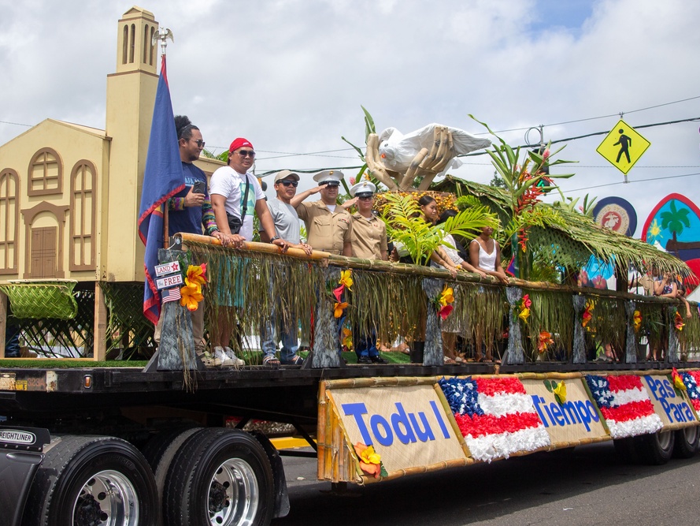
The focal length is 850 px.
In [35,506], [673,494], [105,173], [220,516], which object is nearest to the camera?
[35,506]

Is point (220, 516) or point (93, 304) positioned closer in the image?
point (220, 516)

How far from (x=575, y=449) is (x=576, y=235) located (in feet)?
16.0

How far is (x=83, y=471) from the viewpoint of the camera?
4.67 m

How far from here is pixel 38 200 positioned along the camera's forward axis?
689 centimetres

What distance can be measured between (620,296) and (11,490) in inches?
306

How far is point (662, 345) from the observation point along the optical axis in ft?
37.7

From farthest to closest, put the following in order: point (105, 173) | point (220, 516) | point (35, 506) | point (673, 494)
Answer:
point (673, 494) > point (105, 173) > point (220, 516) > point (35, 506)

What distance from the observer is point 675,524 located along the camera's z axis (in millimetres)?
6824

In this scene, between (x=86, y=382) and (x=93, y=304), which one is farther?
(x=93, y=304)

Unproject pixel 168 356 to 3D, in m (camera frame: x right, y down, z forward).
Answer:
(-1.10, 0.57, 5.15)

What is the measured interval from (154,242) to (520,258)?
4948mm

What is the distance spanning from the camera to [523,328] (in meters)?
8.76

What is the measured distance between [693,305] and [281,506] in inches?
327

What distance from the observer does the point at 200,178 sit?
21.5 ft

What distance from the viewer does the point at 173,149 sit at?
5.80 m

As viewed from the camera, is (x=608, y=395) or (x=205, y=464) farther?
(x=608, y=395)

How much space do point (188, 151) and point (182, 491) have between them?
8.45 ft

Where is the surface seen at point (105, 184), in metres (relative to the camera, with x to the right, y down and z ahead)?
(-1.91, -0.62, 6.67)

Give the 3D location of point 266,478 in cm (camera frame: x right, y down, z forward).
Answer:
(-56, 145, 576)

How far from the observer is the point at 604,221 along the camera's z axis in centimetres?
1337

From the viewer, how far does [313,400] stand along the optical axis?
6.59 metres

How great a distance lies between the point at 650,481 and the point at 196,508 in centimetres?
588
